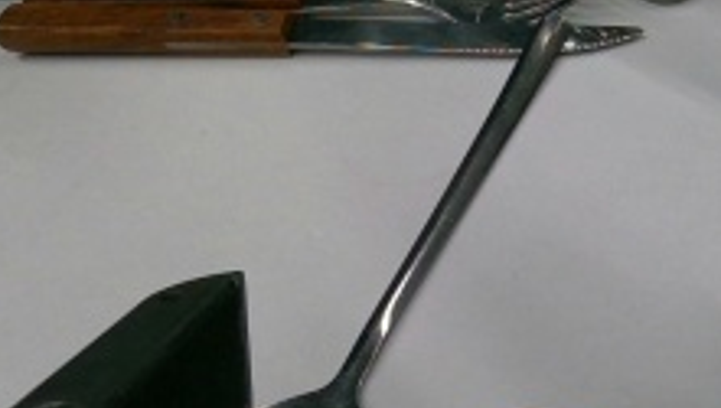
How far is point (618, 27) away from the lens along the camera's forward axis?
0.210 m

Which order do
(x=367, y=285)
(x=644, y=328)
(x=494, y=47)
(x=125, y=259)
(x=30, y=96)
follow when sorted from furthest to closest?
(x=30, y=96), (x=494, y=47), (x=125, y=259), (x=367, y=285), (x=644, y=328)

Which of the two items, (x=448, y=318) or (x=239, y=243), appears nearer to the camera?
(x=448, y=318)

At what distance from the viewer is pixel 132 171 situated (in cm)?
20.7

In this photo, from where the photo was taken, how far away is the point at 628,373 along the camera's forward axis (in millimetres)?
135

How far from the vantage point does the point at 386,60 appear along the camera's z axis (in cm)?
22.2

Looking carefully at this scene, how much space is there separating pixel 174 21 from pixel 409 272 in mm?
124

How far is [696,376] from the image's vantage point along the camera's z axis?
0.131 metres

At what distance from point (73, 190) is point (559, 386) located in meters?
0.141

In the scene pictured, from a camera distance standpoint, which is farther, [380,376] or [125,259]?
[125,259]

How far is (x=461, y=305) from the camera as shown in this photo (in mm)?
155

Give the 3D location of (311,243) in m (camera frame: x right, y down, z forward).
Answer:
(-0.011, 0.010, 0.175)

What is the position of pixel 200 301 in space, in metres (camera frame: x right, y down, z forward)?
(-0.018, 0.011, 0.084)

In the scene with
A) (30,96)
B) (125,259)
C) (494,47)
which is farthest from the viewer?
(30,96)

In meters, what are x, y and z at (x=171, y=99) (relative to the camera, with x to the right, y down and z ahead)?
(-0.056, -0.031, 0.227)

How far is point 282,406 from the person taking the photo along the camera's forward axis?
137 mm

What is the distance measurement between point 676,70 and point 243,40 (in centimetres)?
13.1

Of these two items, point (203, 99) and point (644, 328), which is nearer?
point (644, 328)

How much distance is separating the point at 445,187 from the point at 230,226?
0.055 meters

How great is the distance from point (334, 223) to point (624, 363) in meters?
0.078

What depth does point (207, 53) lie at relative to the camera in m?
0.239

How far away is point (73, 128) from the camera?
0.225 m

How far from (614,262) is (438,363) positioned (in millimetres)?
47
